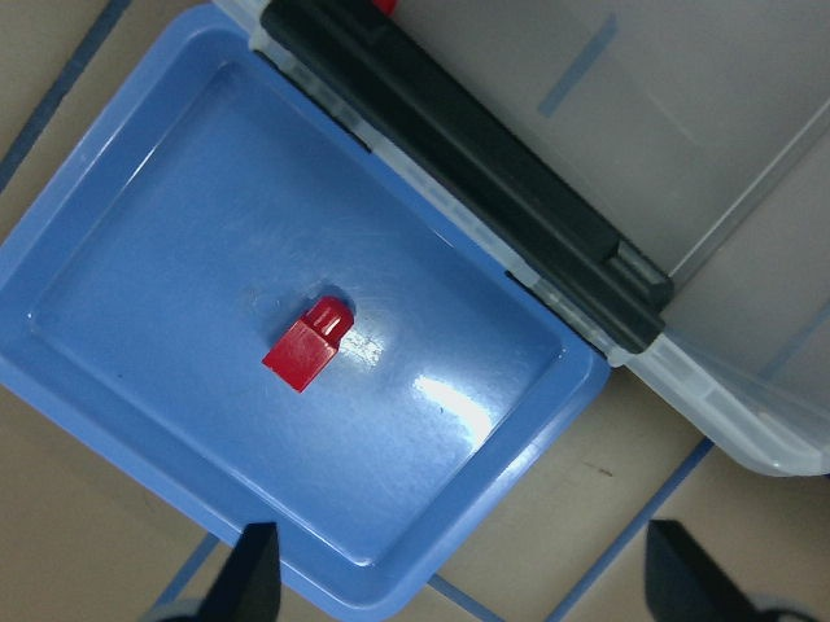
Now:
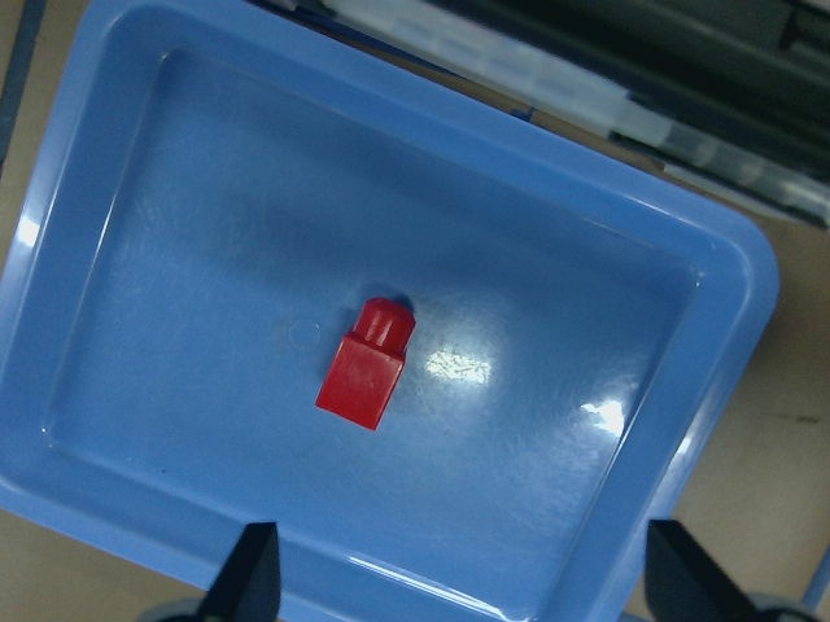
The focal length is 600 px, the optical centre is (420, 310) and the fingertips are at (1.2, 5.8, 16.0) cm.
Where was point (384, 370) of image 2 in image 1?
[321, 351]
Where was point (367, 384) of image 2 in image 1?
[305, 358]
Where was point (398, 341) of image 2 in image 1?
[338, 334]
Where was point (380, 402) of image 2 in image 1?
[311, 374]
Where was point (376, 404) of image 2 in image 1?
[307, 375]
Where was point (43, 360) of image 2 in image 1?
[51, 261]
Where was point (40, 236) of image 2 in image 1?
[95, 158]
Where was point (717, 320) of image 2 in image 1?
[563, 386]
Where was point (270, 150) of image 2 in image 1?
[283, 161]
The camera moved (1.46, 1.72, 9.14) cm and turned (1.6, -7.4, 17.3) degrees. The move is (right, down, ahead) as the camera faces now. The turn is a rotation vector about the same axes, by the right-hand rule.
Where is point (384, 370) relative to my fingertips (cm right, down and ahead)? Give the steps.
Match in image 1: (321, 351)
Lens distortion: small
Corrected for the turn = (321, 351) rotated by (-1.6, 7.4, -17.3) degrees = (417, 383)
Disparity in x = 417 - 384 = 33 px
Pixels from centre = 417 - 420 = -3 px
Depth = (focal length * move right - pixels from centre * move ahead) / disparity = (600 * 1.46 - (-3) * 9.14) / 33 = (876 - (-27.42)) / 33 = 903.42 / 33 = 27.4 cm
Right of the camera = (x - centre x) * depth / focal length = (384 - 420) * 27.4 / 600 = -1.6 cm
Down from the camera = (y - centre y) * depth / focal length = (370 - 310) * 27.4 / 600 = 2.7 cm
Offset = (right, down, depth) - fingertips = (-1.6, 2.7, 27.4) - (1.2, 5.8, 16.0) = (-2.8, -3.1, 11.4) cm
Between the fingers? no
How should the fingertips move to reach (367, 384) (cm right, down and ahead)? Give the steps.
Match in image 1: (305, 358)
Lens distortion: small
Corrected for the turn = (305, 358) rotated by (-1.6, 7.4, -17.3) degrees = (404, 394)
Disparity in x = 404 - 367 = 37 px
Pixels from centre = 404 - 420 = -16 px
Depth = (focal length * move right - pixels from centre * move ahead) / disparity = (600 * 1.46 - (-16) * 9.14) / 37 = (876 - (-146.24)) / 37 = 1022.24 / 37 = 27.6 cm
Right of the camera = (x - centre x) * depth / focal length = (367 - 420) * 27.6 / 600 = -2.4 cm
Down from the camera = (y - centre y) * depth / focal length = (384 - 310) * 27.6 / 600 = 3.4 cm
Offset = (right, down, depth) - fingertips = (-2.4, 3.4, 27.6) - (1.2, 5.8, 16.0) = (-3.6, -2.4, 11.6) cm
Between the fingers? no
